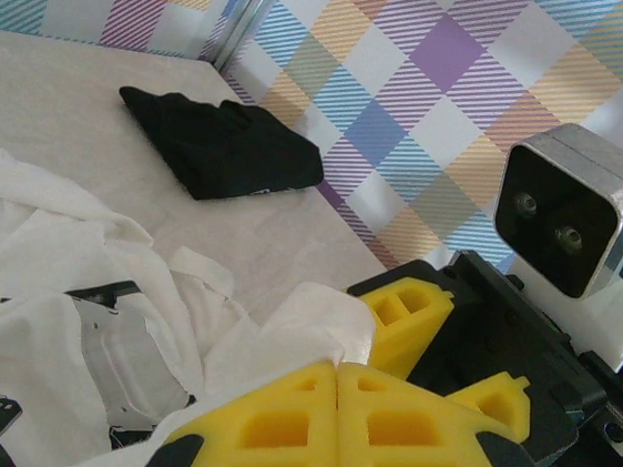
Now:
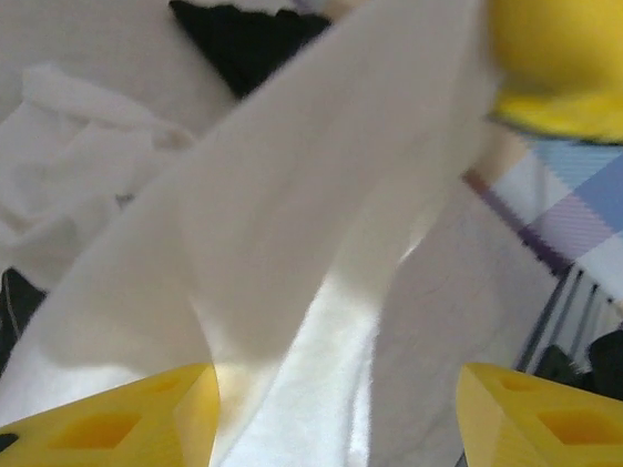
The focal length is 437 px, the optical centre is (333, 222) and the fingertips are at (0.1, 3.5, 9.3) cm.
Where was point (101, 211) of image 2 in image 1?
[59, 313]
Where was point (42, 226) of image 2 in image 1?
out of view
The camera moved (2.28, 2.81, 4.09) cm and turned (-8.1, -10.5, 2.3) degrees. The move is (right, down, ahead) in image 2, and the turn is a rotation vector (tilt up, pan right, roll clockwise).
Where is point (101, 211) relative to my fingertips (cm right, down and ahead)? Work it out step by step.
Match in image 1: (59, 313)
Lens distortion: small
Without the rotation = (59, 313) rotated by (8.1, 10.5, -2.3) degrees = (166, 253)
Parallax in x = 166 − 101 = 65 px
Pixels from centre = 166 − 333 = -167 px
Depth = (focal length × move right − pixels from centre × move ahead) / parallax = (437 × 2.28 − (-167) × 4.09) / 65 = (996.36 − (-683.03)) / 65 = 1679.39 / 65 = 25.8 cm
Right of the camera ≈ -13.9 cm
Down from the camera ≈ -0.7 cm
Offset = (right, down, depth) − fingertips = (-13.9, -0.7, 25.8) − (0.1, 3.5, 9.3) = (-14.0, -4.2, 16.5) cm
If I closed now, would that point be between the fingertips? no
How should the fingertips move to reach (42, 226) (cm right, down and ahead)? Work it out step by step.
Match in image 1: out of view, so can't triangulate
Estimated depth ≈ 25.3 cm
Right of the camera ≈ -17.1 cm
Down from the camera ≈ 0.3 cm
Offset = (right, down, depth) − fingertips = (-17.1, 0.3, 25.3) − (0.1, 3.5, 9.3) = (-17.2, -3.2, 16.0) cm
If I closed now, would that point be between the fingertips? no
